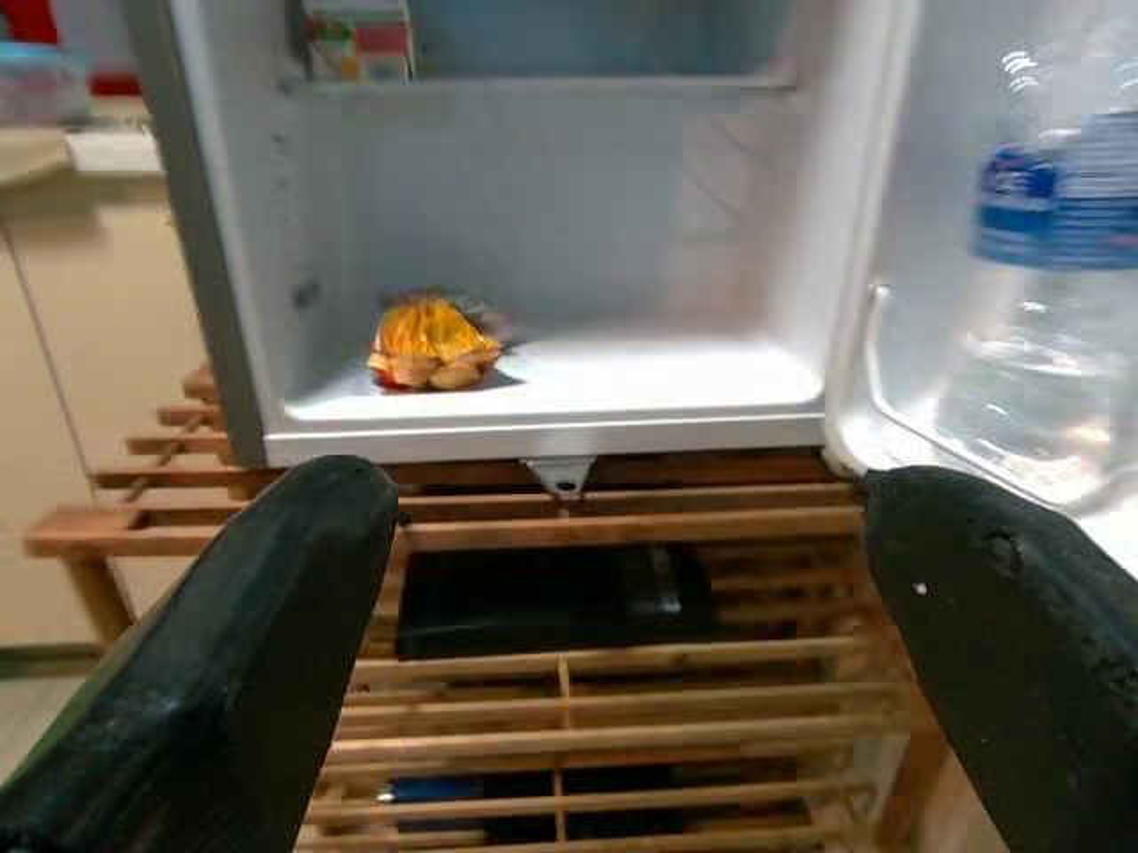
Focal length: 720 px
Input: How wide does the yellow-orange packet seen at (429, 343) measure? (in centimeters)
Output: The physical width of the yellow-orange packet seen at (429, 343) comes out to 8.2 centimeters.
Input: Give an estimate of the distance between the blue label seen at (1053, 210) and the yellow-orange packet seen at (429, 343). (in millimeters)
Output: Taking depth into account, the blue label seen at (1053, 210) and the yellow-orange packet seen at (429, 343) are 333 millimeters apart.
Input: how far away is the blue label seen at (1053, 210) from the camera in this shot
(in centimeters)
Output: The blue label seen at (1053, 210) has a depth from the camera of 25.3 centimeters.
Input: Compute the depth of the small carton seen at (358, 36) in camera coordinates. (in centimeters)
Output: From the lens, the small carton seen at (358, 36) is about 45.8 centimeters away.
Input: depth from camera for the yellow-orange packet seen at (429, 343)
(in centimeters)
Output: The distance between the lens and the yellow-orange packet seen at (429, 343) is 45.8 centimeters.
